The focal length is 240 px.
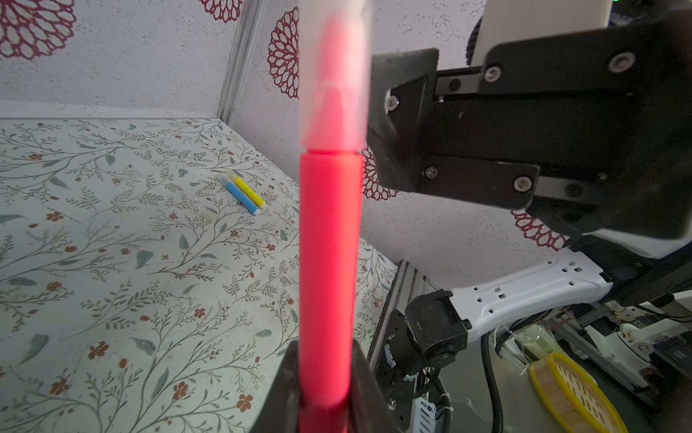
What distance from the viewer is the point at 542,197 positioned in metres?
0.110

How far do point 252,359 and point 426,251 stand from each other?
523mm

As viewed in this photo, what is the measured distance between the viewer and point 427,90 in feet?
0.394

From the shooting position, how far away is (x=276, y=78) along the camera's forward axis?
729 mm

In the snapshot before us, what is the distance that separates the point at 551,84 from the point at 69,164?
1.989ft

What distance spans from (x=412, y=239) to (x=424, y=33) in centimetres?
46.4

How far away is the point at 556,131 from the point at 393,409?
403mm

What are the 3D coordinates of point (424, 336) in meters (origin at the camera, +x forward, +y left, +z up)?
(0.357, -0.145, -0.170)

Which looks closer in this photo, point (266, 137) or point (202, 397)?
point (202, 397)

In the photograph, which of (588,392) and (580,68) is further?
(588,392)

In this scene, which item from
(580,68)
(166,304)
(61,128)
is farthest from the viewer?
(61,128)

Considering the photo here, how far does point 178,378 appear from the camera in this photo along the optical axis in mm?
278

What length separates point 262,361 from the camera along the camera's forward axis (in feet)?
1.097

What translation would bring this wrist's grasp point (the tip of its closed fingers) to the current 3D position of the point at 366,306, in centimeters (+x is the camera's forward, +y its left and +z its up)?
(41.2, -8.6, -12.9)

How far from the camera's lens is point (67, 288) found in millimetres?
288

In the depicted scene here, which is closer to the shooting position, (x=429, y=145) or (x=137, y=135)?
(x=429, y=145)

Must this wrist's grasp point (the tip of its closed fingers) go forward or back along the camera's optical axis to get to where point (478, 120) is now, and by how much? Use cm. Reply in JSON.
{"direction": "forward", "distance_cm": 2.2}

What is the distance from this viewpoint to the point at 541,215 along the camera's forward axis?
119mm

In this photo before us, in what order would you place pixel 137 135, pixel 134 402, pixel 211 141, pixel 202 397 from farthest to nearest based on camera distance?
pixel 211 141 → pixel 137 135 → pixel 202 397 → pixel 134 402

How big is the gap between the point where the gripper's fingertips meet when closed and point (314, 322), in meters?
0.039

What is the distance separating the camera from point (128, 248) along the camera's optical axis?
0.355 metres

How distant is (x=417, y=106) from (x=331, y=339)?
0.105 m

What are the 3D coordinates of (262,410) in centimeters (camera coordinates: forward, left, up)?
(6.1, 1.6, -4.6)

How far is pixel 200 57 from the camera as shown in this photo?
66.8cm

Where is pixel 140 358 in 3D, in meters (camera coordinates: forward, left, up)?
(0.275, 0.209, -0.154)

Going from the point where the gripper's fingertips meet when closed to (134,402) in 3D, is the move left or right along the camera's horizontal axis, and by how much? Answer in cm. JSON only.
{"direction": "left", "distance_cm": 19.5}

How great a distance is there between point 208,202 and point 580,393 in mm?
917
